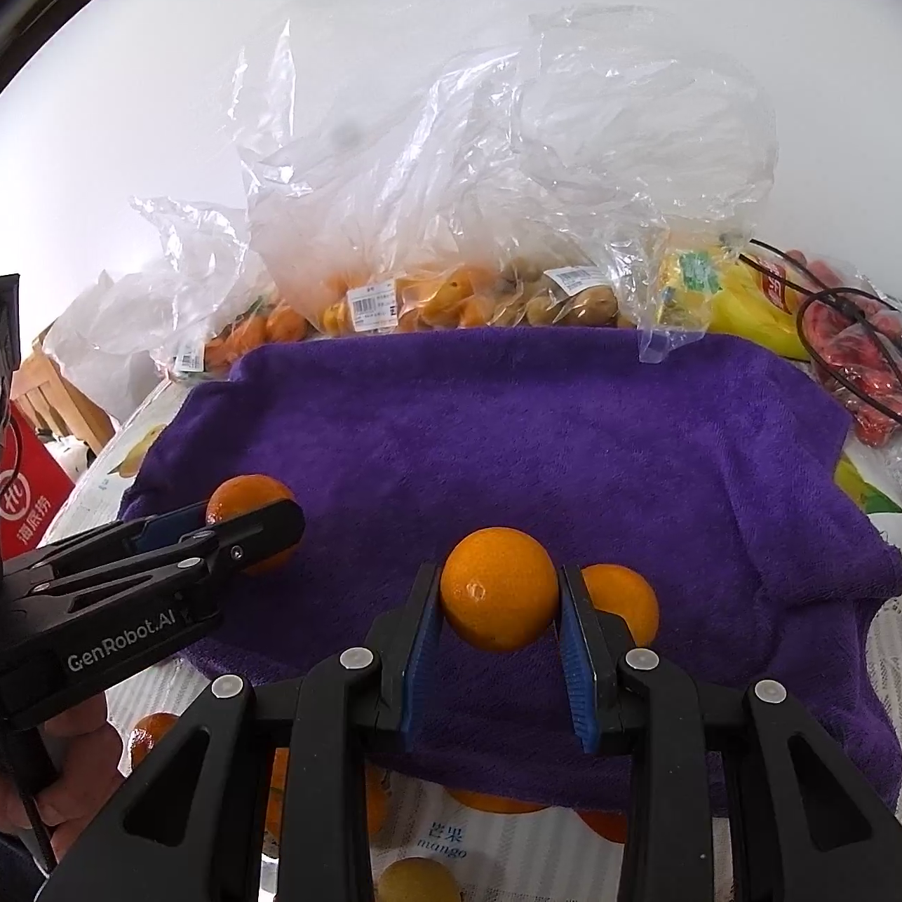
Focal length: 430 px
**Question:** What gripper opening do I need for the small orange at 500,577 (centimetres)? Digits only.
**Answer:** 2.9

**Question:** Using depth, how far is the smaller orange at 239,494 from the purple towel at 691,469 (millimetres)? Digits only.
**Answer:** 198

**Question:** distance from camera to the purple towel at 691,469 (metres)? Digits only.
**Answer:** 0.185

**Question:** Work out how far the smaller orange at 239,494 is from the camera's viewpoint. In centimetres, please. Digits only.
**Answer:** 15.4

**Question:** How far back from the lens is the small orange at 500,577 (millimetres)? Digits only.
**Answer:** 100

